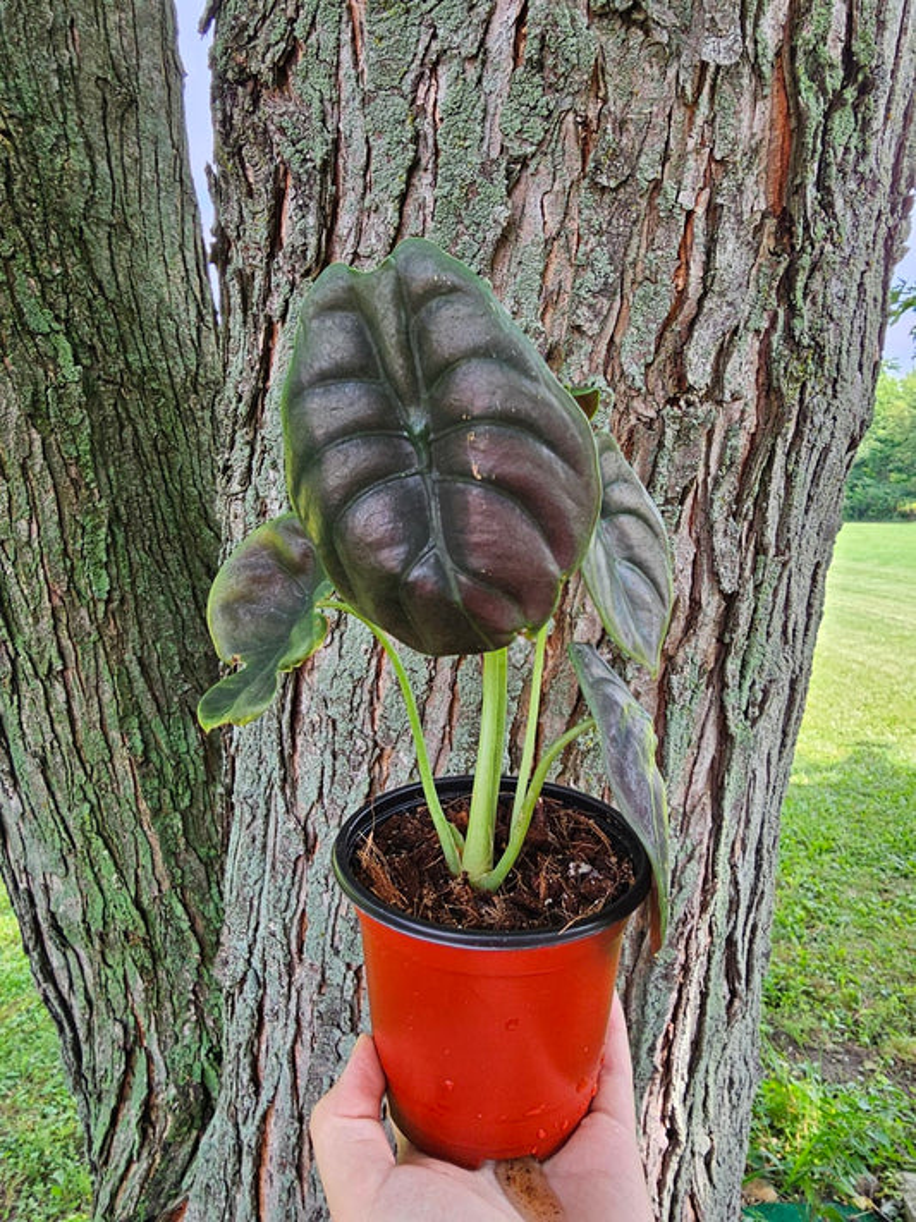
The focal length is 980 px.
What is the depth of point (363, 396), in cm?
26.7
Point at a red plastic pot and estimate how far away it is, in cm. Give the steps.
Position in the image: (488, 1008)
Edge pixels: (468, 777), (502, 1155)
Apparent span = sqrt((502 - 468)^2 + (1155 - 777)^2) = 380 px
True span ≈ 13.9 cm
Distance = focal length * true span / apparent span = 980 * 13.9 / 380 = 35.8 cm
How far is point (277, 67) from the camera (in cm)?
45.5
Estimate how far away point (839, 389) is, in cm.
49.5
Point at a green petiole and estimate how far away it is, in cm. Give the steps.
Position in the image: (421, 753)
Edge pixels: (342, 602), (459, 873)
Apparent span = sqrt((459 - 342)^2 + (873 - 602)^2) = 295 px
True span ≈ 11.4 cm
Distance = focal length * true span / apparent span = 980 * 11.4 / 295 = 37.9 cm
